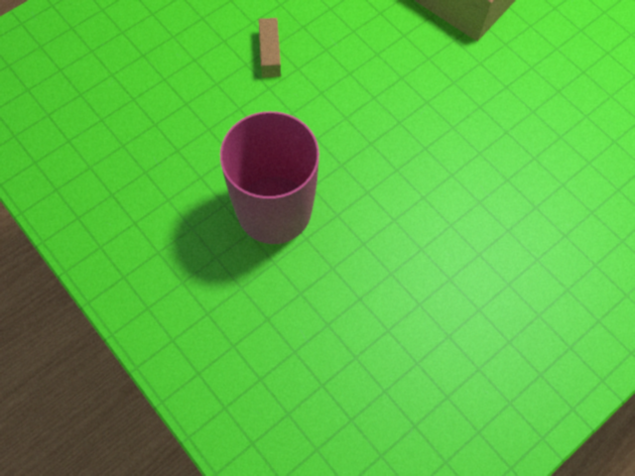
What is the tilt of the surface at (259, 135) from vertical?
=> 2 deg
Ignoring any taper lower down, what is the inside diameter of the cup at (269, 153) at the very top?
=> 6.8 centimetres
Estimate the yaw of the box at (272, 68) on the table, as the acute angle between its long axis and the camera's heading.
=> 7 deg
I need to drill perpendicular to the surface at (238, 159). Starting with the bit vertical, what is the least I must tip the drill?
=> 88 deg
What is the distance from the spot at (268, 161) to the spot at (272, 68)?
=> 10.1 centimetres
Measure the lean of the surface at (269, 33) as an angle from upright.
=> 90 deg
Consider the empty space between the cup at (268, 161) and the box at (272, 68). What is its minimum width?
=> 9.9 centimetres
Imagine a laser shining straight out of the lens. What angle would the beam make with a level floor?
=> 67 deg
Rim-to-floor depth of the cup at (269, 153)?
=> 9.3 centimetres
